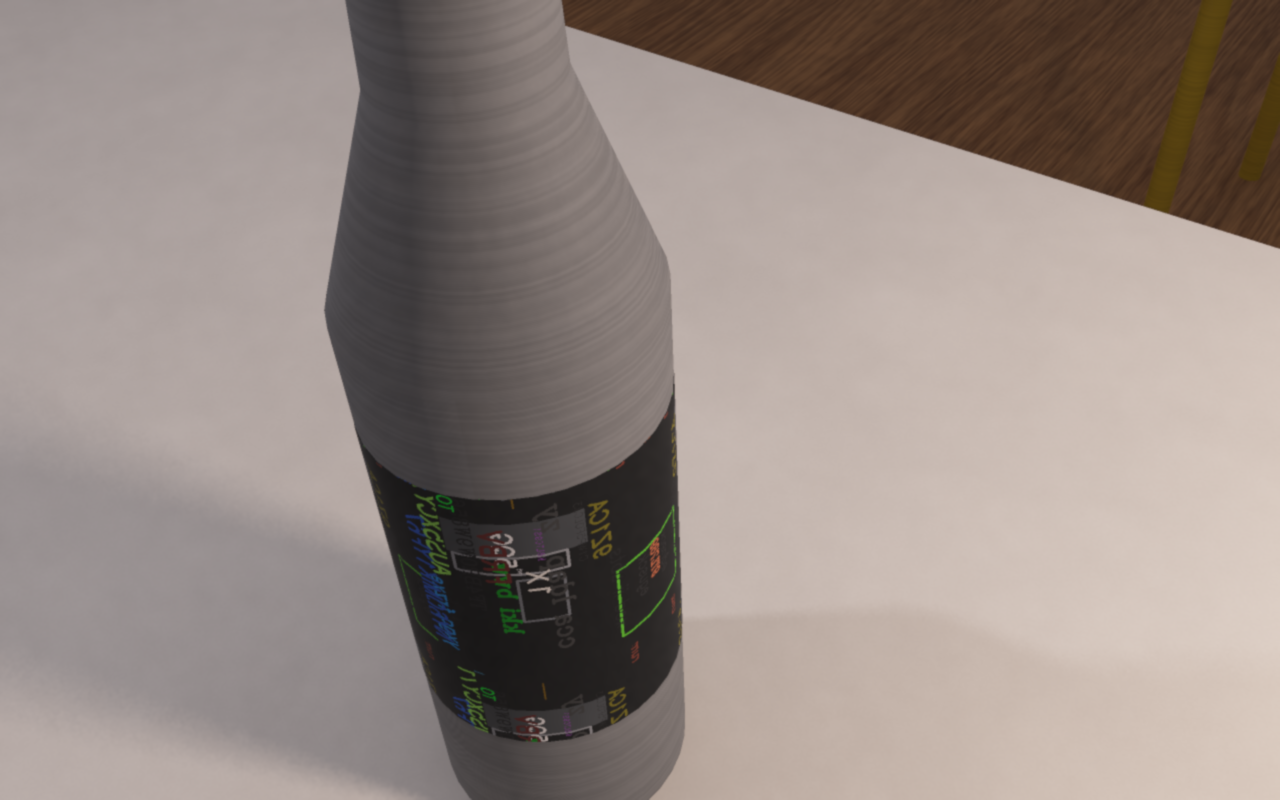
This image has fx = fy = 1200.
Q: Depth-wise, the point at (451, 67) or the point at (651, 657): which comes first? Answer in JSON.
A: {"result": "point at (451, 67)"}
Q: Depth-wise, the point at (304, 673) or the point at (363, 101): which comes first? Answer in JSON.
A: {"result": "point at (363, 101)"}
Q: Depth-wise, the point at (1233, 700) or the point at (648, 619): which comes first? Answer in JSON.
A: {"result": "point at (648, 619)"}
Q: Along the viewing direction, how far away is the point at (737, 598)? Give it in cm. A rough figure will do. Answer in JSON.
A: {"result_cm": 33}
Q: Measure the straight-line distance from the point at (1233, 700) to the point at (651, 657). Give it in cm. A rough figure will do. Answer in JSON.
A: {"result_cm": 15}
